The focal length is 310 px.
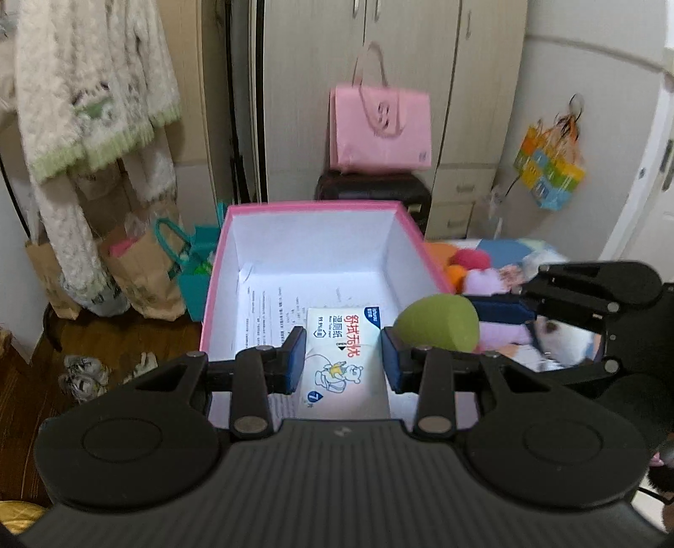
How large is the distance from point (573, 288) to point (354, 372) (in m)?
0.14

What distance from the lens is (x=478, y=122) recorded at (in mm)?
1110

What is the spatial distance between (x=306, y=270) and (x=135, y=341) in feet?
3.35

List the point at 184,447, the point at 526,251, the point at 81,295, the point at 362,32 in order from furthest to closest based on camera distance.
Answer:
the point at 362,32 → the point at 81,295 → the point at 526,251 → the point at 184,447

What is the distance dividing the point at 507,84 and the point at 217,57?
1147 millimetres

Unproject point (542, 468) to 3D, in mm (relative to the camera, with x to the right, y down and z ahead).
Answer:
(36, 37, 38)

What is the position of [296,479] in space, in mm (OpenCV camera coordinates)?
(-7, 36, 43)

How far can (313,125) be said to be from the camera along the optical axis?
96.7 cm

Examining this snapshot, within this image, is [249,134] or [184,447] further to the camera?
[249,134]

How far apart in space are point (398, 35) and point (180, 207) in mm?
1024

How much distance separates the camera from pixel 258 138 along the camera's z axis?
0.74 metres

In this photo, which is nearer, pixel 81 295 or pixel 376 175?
pixel 81 295

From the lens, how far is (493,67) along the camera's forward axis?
0.96 metres

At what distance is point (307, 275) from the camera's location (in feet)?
1.39

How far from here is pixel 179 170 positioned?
40.79 inches

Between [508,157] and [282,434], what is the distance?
147.7 centimetres

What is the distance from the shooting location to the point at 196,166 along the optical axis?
104.7 cm

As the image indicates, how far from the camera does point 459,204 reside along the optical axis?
1365mm

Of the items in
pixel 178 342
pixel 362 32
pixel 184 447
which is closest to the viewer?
pixel 184 447

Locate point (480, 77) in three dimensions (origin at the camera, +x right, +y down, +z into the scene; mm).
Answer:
(544, -707, 982)

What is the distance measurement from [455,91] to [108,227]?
4.733 ft

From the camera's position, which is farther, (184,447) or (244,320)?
(244,320)

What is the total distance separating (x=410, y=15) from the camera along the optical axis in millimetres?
784
